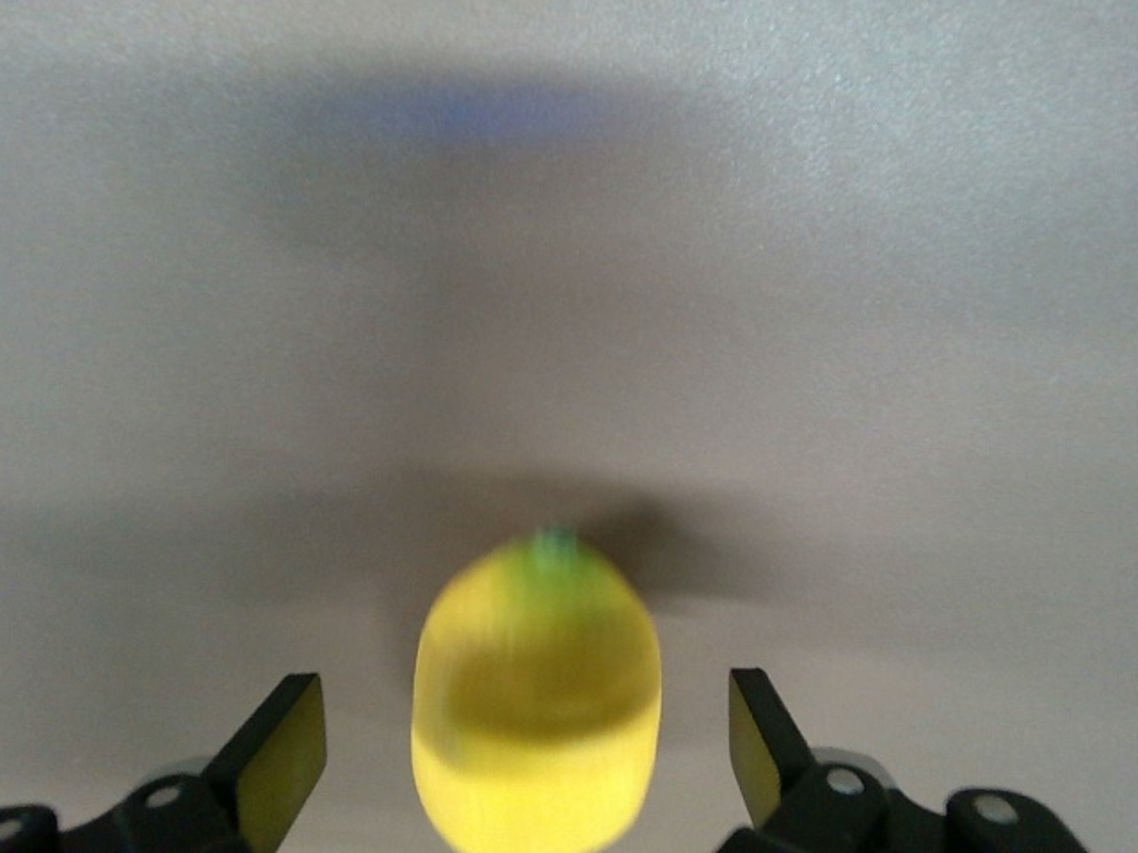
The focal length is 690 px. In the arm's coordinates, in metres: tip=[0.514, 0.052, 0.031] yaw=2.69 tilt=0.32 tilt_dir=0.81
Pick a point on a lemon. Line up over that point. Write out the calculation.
Lemon: at (536, 697)
Going straight down, the gripper lands at: (528, 679)
Offset right in the picture: about 0.005 m
Offset up in the picture: about 0.015 m, ignoring height (the point only appears below the landing spot because of the viewpoint)
Picture right, in the arm's axes = (cos(yaw), sin(yaw)) = (cos(2.69), sin(2.69)) = (-0.900, 0.436)
Picture up, in the arm's axes = (-sin(yaw), cos(yaw)) = (-0.436, -0.900)
Move = offset right * picture right + offset up * picture up = 0.005 * (-0.900, 0.436) + 0.015 * (-0.436, -0.900) = (-0.011, -0.011) m
New position = tip + move = (0.514, 0.052) + (-0.011, -0.011) = (0.503, 0.041) m
Length of the move = sqrt((-0.011)^2 + (-0.011)^2) = 0.016 m
Lined up before the move (within 0.02 m)? 0.016 < 0.02, so yes
